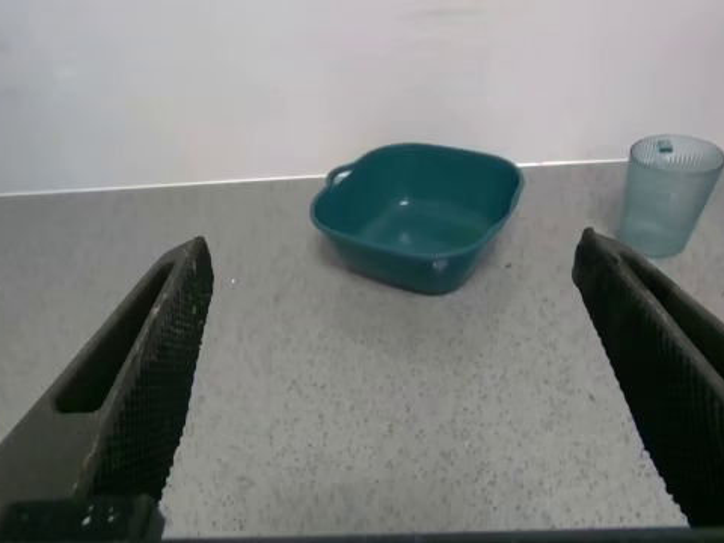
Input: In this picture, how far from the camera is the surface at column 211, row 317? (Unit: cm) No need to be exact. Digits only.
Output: 55
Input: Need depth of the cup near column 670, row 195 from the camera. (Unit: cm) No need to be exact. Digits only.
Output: 48
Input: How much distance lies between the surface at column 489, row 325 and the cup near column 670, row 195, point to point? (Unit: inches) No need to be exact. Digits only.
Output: 9
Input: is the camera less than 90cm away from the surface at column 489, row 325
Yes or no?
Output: yes
